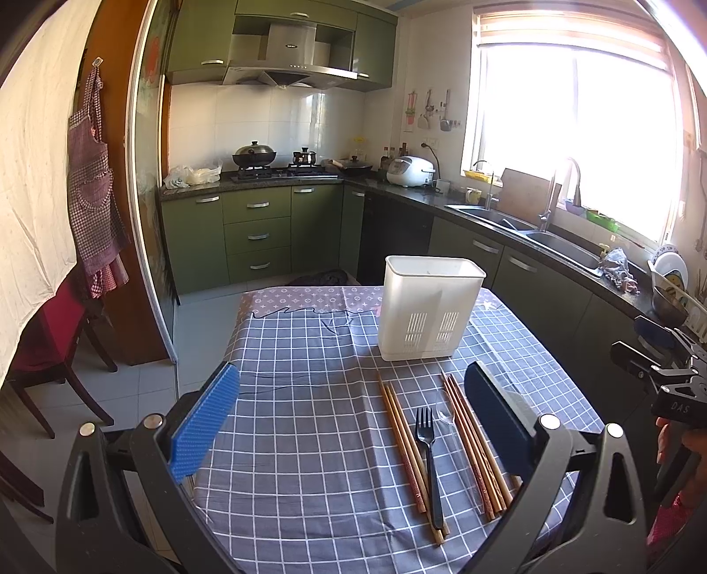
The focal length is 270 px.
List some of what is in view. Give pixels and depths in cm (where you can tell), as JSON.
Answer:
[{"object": "clear plastic spoon", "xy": [446, 415]}, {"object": "white slotted utensil holder", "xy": [428, 306], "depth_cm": 37.2}, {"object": "black plastic fork", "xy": [430, 463], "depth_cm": 26.3}, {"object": "sink", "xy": [552, 238], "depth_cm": 104.2}, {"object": "red chair", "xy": [48, 335]}, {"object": "table", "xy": [309, 335], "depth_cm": 46.7}]

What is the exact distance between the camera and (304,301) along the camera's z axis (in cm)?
56.2

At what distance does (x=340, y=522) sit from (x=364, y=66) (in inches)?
95.84

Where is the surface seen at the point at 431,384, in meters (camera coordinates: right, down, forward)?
(0.122, 0.144, 0.382)

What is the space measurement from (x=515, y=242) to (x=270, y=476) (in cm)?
102.9

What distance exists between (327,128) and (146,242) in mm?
1794

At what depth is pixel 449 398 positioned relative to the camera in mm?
354

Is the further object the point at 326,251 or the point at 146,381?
the point at 326,251

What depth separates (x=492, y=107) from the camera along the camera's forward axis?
1.326m

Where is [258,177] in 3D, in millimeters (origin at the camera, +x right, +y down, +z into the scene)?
(-636, -769, 1685)

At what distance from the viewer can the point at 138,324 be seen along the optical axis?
1.039 m

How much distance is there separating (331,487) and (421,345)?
0.253m

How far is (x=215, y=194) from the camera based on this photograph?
146.1 cm

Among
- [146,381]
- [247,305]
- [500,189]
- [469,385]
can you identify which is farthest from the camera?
[500,189]

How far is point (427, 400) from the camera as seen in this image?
355 mm

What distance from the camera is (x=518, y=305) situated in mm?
917

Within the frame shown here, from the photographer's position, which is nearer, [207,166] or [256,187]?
[256,187]

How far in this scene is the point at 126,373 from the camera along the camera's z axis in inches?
41.77
